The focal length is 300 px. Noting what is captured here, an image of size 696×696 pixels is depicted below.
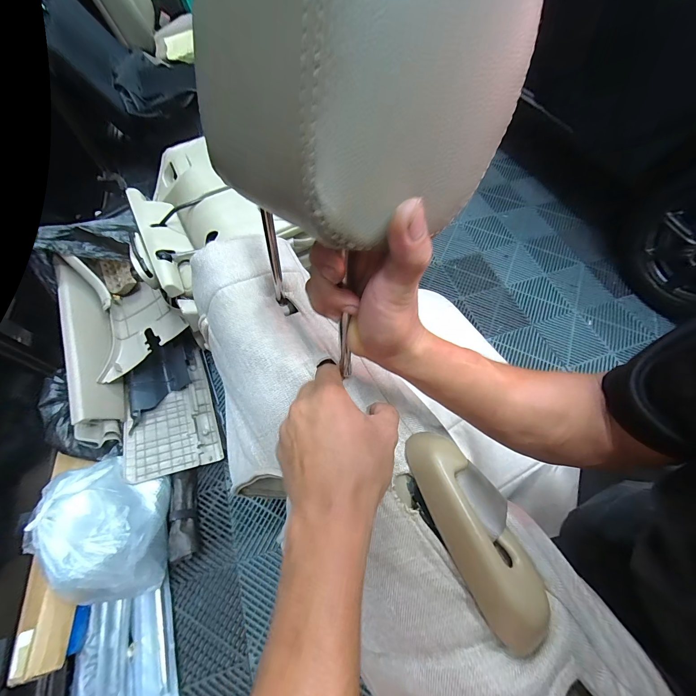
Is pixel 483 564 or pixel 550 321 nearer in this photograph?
pixel 483 564

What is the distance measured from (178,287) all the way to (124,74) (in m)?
1.29

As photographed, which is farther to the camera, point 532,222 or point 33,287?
point 532,222

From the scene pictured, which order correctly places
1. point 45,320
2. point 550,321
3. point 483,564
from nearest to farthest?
1. point 483,564
2. point 45,320
3. point 550,321

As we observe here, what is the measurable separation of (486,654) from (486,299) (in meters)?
1.17

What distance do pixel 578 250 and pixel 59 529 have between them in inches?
75.28

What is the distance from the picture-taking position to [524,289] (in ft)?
4.03

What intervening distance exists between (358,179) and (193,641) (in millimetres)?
1046

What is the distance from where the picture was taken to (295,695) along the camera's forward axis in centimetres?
13.4

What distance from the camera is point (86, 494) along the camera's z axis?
0.67 meters

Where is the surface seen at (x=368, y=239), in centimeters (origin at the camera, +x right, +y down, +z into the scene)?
(1.1, -5.9, 16.4)

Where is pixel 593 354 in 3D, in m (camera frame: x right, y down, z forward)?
(0.878, 0.022, 1.079)

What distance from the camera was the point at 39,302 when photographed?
0.86 meters

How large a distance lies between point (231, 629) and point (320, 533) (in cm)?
85.3

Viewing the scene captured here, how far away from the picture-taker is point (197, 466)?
2.742 feet

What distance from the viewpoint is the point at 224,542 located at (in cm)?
81.0

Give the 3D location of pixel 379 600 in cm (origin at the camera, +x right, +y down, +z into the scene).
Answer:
(2.6, 20.4, 24.4)

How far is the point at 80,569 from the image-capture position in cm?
60.6

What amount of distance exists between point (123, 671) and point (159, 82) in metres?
2.02

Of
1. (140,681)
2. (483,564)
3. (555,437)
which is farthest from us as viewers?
(140,681)

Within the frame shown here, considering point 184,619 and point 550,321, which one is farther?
point 550,321

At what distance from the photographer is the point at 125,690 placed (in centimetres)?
66.2

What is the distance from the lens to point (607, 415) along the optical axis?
264 mm
